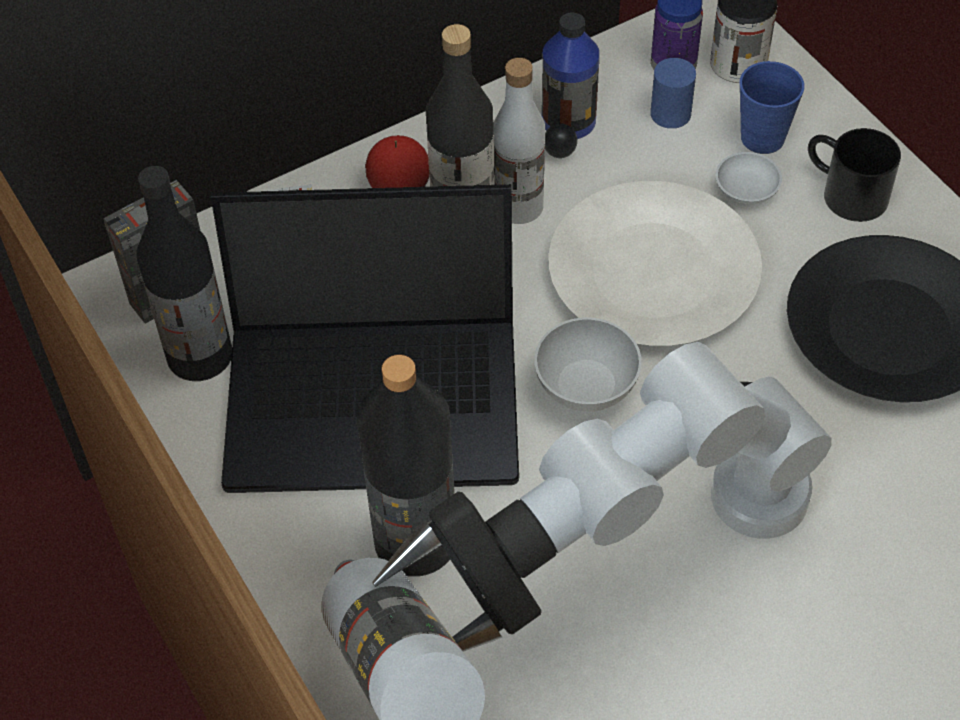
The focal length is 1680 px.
[INFO] distance from camera to the bottle at 570,77: 2.02 m
[INFO] 3D dist the cup at 768,104 to the bottle at 570,77: 0.26 m
[INFO] d(point 671,290, point 885,145): 0.32 m
[INFO] deeper object, the cup at 768,104 vs point 259,157: Point 259,157
[INFO] point-to-point distance point 374,124–point 421,166: 0.52 m
[INFO] further back: point 374,124 or point 890,293: Point 374,124
